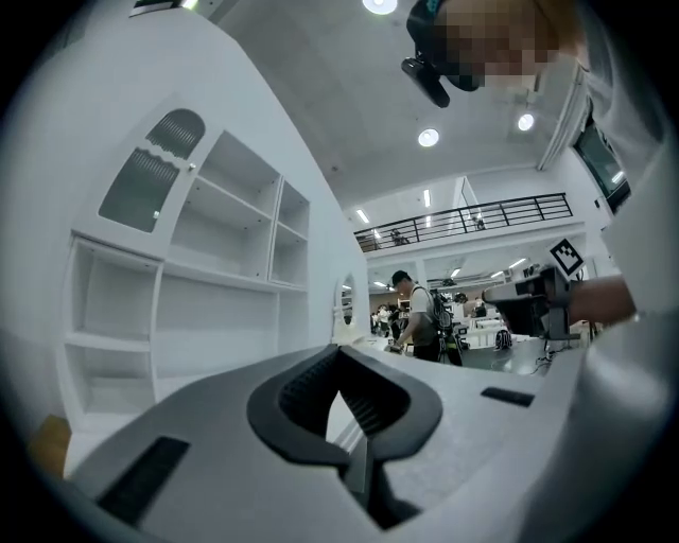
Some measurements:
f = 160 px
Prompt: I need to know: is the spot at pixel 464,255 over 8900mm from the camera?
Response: no

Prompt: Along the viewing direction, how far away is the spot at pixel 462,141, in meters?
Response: 3.210m

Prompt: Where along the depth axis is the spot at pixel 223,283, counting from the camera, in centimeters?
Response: 65.6cm

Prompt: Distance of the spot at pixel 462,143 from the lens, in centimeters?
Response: 324.5cm

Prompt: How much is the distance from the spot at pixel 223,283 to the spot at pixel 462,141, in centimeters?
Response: 621.1cm

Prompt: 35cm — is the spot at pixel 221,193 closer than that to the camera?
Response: no

